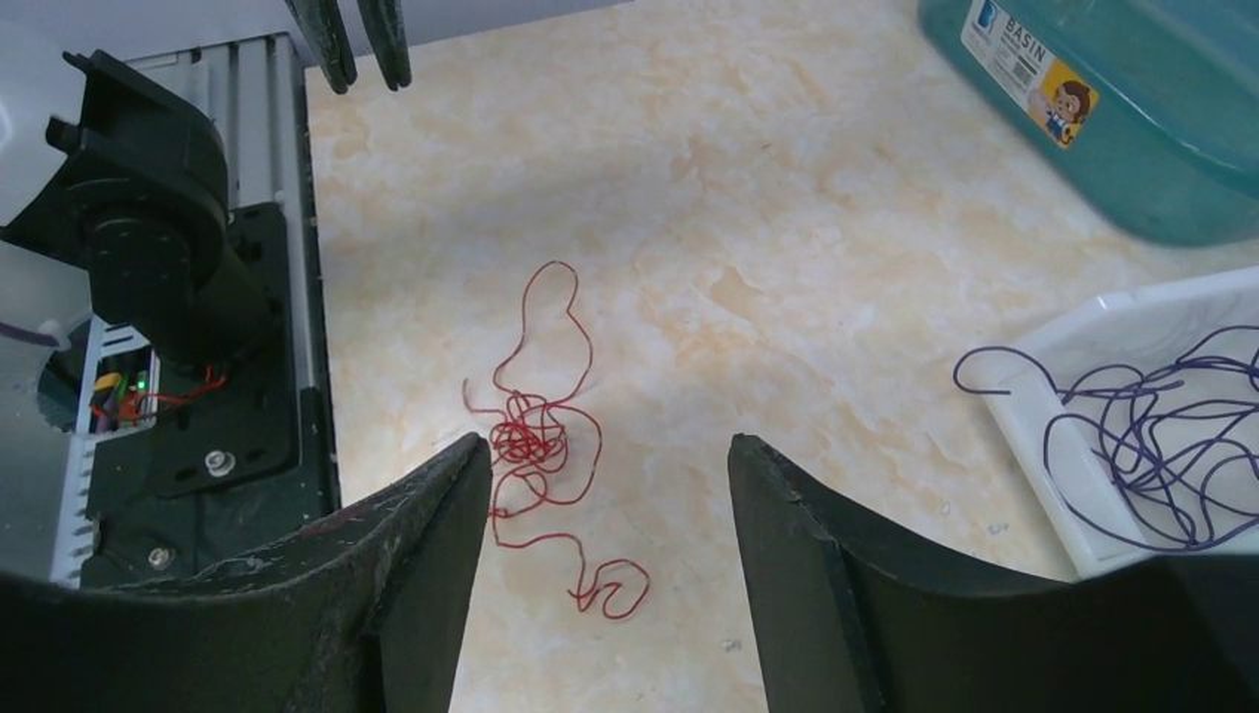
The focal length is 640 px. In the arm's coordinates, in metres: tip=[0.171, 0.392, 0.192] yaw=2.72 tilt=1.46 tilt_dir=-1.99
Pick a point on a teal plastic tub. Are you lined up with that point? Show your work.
Teal plastic tub: at (1121, 77)
Going straight down, the gripper lands at: (618, 621)
Offset right in the picture ≈ 0.288 m
Offset up in the picture ≈ 0.276 m
Picture right, in the arm's axes = (cos(yaw), sin(yaw)) = (cos(2.72), sin(2.72)) = (-0.912, 0.409)
Picture up, in the arm's axes = (-sin(yaw), cos(yaw)) = (-0.409, -0.912)
Move = offset right * picture right + offset up * picture up = 0.288 * (-0.912, 0.409) + 0.276 * (-0.409, -0.912) = (-0.376, -0.134) m
Target = tip + move = (0.171, 0.392) + (-0.376, -0.134) = (-0.205, 0.258) m
Length of the move = sqrt((-0.376)^2 + (-0.134)^2) = 0.399 m
Lined up (within 0.02 m)? 0.399 >= 0.02, so no
